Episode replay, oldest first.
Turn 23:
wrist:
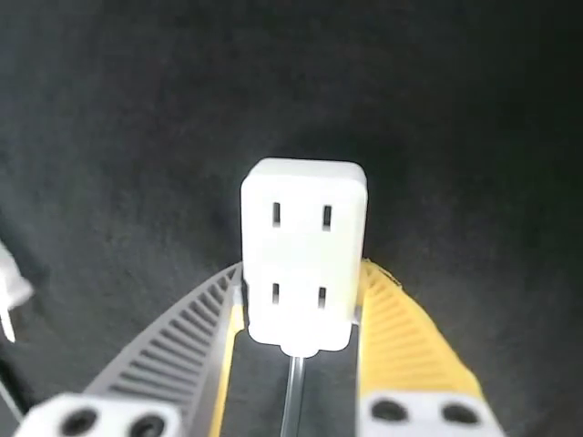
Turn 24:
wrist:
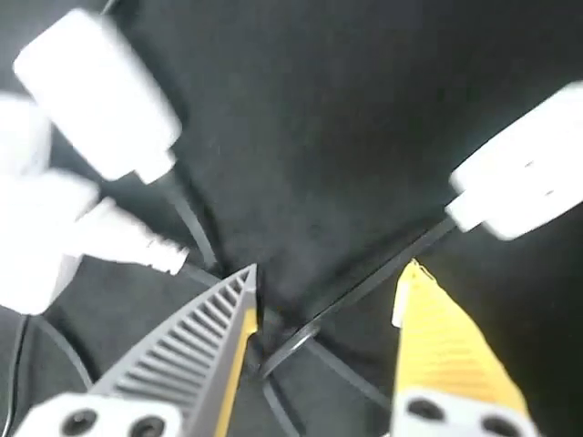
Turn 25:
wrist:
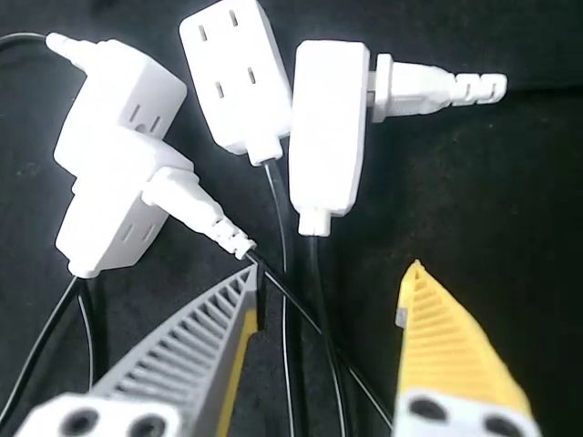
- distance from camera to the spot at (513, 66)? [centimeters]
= 13.2
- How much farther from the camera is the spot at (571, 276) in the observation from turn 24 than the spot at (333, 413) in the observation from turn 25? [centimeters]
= 2.6
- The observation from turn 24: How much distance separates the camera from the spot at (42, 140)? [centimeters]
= 15.8
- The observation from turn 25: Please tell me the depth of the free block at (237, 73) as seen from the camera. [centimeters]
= 14.0
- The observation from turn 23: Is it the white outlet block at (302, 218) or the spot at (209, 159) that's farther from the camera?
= spot at (209, 159)
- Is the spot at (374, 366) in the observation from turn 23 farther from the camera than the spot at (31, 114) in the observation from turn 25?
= No
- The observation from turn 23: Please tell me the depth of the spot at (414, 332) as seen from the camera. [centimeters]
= 9.5
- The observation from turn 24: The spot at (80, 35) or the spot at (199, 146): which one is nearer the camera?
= spot at (80, 35)
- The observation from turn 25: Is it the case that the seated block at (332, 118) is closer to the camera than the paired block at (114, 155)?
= Yes
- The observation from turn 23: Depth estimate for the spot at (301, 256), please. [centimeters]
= 10.7
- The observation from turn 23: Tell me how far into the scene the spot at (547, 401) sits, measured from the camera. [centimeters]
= 13.5
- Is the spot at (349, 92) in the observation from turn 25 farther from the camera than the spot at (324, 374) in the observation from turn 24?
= No
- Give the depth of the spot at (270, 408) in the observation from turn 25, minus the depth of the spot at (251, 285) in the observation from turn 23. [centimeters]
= 2.8
